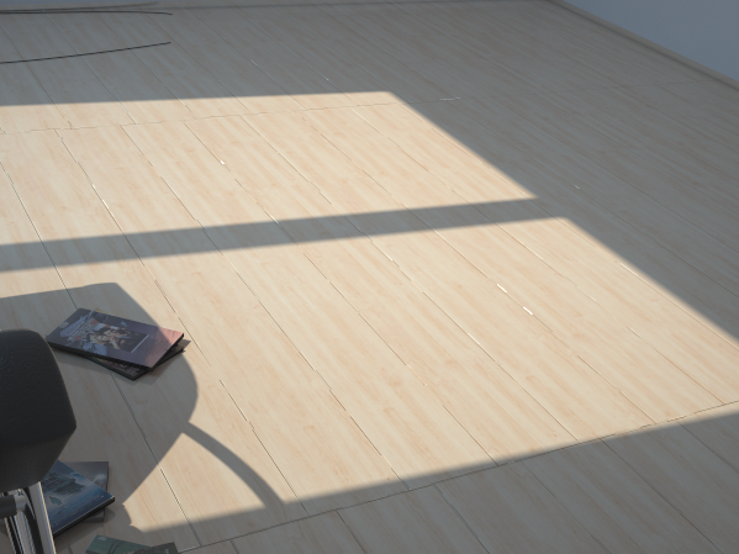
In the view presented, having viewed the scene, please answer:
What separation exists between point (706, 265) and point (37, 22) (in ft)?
11.4

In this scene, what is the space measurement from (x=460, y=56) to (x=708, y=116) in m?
1.30

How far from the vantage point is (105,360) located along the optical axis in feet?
9.40

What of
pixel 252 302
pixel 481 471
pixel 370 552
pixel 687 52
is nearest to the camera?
pixel 370 552

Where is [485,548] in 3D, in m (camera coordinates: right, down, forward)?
(0.25, 0.59, 2.38)

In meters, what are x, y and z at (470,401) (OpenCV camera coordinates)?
(0.27, 0.33, 2.88)

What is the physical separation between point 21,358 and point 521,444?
1.75 m

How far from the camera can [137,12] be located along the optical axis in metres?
5.76

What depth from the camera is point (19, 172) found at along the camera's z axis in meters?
3.87

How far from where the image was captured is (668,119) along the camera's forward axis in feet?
16.7

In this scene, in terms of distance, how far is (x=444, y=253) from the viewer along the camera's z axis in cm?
363

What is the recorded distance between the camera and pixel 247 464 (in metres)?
2.56

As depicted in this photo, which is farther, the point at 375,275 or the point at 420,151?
the point at 420,151

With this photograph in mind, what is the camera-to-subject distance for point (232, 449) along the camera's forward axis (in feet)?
8.56

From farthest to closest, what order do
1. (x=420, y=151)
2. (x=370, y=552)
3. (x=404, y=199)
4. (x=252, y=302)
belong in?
(x=420, y=151) > (x=404, y=199) > (x=252, y=302) > (x=370, y=552)

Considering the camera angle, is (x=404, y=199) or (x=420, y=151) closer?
(x=404, y=199)

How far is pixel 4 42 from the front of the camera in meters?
5.12

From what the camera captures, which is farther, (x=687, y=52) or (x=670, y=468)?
(x=687, y=52)

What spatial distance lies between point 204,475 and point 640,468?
1062mm

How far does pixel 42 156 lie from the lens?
4.02 m

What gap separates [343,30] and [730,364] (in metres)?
3.35

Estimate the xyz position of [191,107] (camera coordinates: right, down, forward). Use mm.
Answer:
(-740, -706, 4603)

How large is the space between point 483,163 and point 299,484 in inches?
85.2
